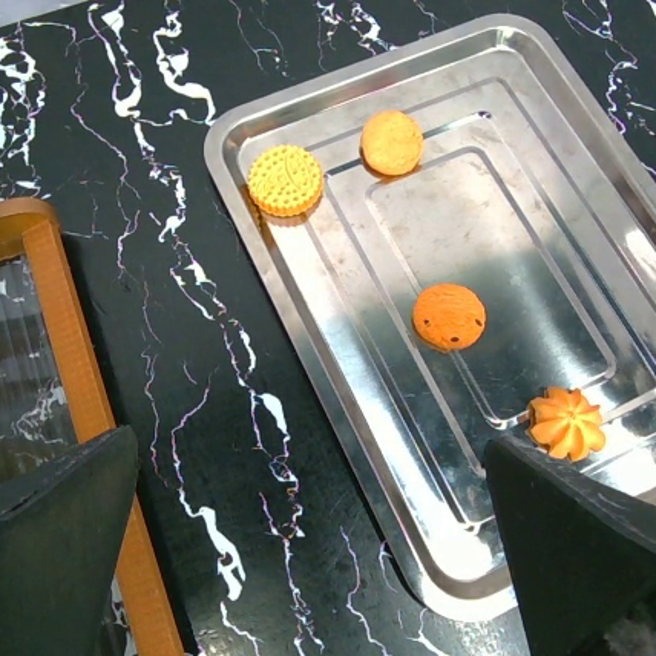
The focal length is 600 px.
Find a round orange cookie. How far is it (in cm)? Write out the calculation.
Location: (448, 313)
Edge pixels: (413, 317), (485, 317)
Apparent size = 485 - 413 = 72 px
Actual size: about 4.3 cm
Distance from the camera = focal length * actual size / apparent size = 600 * 4.3 / 72 = 35.8 cm
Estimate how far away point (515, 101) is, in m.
0.414
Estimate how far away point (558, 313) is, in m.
0.370
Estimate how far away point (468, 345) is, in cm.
35.9
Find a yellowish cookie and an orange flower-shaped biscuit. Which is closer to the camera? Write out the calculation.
Yellowish cookie: at (284, 175), depth: about 38.2 cm
Orange flower-shaped biscuit: at (567, 425), depth: about 33.6 cm
Depths: 33.6 < 38.2
Answer: orange flower-shaped biscuit
